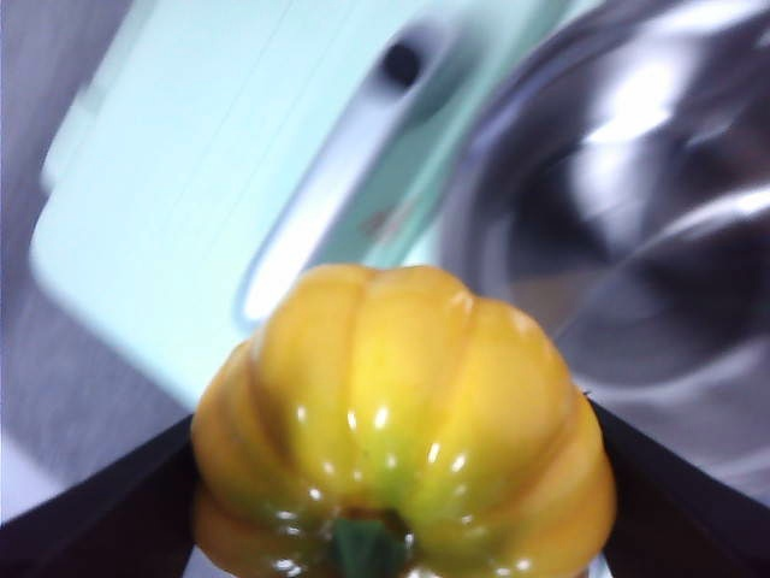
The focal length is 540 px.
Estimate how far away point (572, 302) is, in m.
0.217
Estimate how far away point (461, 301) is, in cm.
9.1
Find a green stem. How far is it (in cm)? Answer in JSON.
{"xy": [367, 550], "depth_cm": 7.3}
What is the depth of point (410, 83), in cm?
19.2
